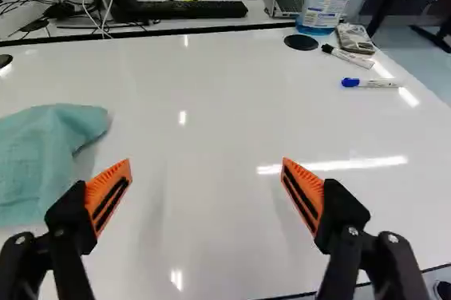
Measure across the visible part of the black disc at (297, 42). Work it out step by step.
Actual size ≈ 8.8 cm
Edges: (284, 42), (317, 42)
Size in pixels = 317 − 284 = 33 px
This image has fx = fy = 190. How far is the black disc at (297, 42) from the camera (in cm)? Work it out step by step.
Distance from the camera = focal length × actual size ÷ size in pixels = 190 × 8.8 ÷ 33 = 50.7 cm
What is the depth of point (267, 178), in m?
0.261
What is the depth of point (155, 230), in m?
0.220
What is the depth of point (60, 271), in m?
0.087
